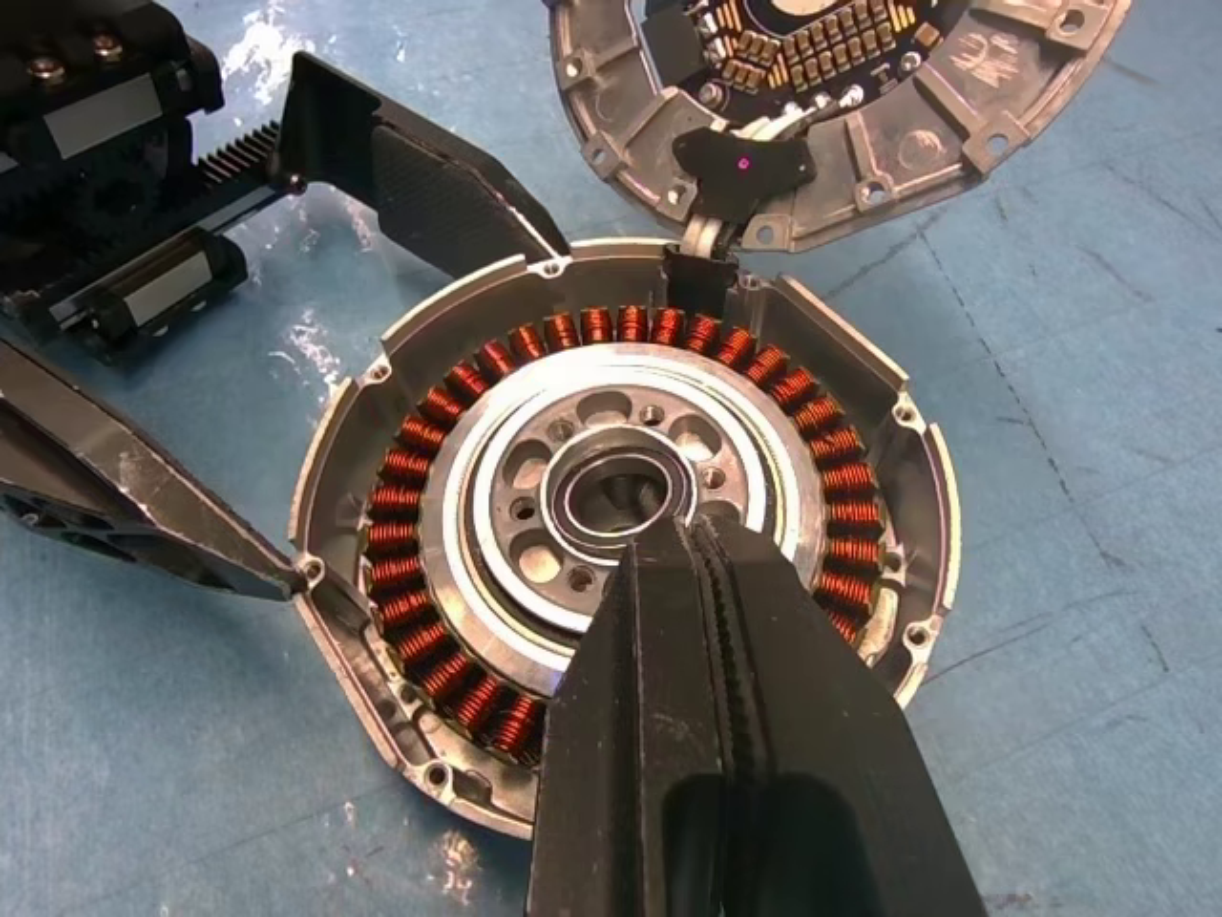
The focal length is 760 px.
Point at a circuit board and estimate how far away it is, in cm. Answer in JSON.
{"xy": [774, 52], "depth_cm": 11.3}
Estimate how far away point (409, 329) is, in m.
0.12
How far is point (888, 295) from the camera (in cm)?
16.9
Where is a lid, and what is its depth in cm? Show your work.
Pixel: (909, 96)
Endpoints: (573, 126), (1045, 126)
Apparent size = 1045 − 573 = 472 px
Actual size ≈ 7.1 cm
Depth = focal length × actual size ÷ apparent size = 760 × 7.1 ÷ 472 = 11.4 cm
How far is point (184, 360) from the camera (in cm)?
16.1
